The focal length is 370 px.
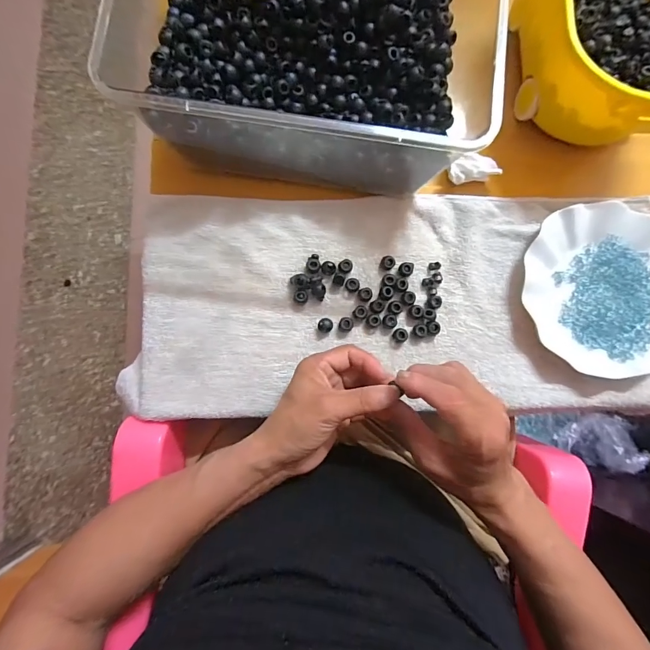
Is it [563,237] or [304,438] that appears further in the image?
[563,237]

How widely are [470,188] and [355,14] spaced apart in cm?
21.0

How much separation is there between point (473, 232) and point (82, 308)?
33.02 inches

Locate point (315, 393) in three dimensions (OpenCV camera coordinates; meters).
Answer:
(-0.008, 0.058, 0.313)

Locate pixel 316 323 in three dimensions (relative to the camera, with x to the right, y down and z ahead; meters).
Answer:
(-0.009, -0.002, 0.394)

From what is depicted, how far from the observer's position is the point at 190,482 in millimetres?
329

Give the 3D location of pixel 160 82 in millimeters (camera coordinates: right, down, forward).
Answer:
(-143, -211, 326)

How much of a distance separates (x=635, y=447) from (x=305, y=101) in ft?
3.17

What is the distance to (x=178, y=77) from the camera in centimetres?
33.1

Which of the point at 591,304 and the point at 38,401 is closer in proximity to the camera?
the point at 591,304

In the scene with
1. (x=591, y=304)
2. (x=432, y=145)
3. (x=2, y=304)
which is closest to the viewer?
(x=432, y=145)

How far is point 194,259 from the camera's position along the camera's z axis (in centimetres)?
39.6

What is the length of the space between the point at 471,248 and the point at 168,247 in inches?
12.85

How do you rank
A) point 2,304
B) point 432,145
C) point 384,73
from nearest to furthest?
point 432,145
point 384,73
point 2,304

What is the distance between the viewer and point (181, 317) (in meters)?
0.39

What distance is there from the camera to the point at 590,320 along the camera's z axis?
399mm

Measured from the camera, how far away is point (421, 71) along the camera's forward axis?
1.162 ft

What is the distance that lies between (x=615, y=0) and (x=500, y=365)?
0.40m

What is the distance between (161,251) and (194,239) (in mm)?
36

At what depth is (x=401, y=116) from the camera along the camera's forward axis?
0.35m

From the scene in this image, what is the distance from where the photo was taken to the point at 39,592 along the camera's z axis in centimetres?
28.9

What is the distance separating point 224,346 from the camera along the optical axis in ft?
1.27
